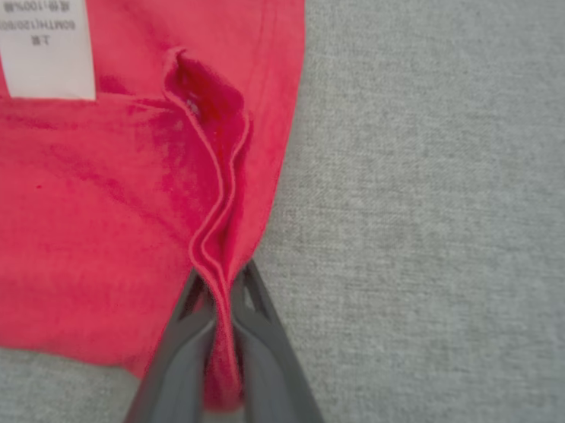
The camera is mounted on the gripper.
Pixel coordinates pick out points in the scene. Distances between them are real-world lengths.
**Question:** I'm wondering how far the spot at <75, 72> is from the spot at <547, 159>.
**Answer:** The segment joining the spot at <547, 159> and the spot at <75, 72> has a length of 15.0 centimetres.

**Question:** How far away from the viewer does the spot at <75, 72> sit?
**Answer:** Seen from the camera, the spot at <75, 72> lies at a depth of 10.4 centimetres.

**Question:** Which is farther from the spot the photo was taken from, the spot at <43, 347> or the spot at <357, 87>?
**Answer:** Of the spot at <43, 347> and the spot at <357, 87>, the one farther from the camera is the spot at <357, 87>.

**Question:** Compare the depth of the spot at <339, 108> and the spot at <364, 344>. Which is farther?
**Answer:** Of the spot at <339, 108> and the spot at <364, 344>, the camera is farther from the spot at <339, 108>.

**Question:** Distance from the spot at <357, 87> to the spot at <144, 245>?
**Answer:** The straight-line distance between the spot at <144, 245> and the spot at <357, 87> is 9.5 centimetres.

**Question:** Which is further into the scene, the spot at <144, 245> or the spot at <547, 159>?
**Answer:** Of the spot at <144, 245> and the spot at <547, 159>, the one sitting further away is the spot at <547, 159>.

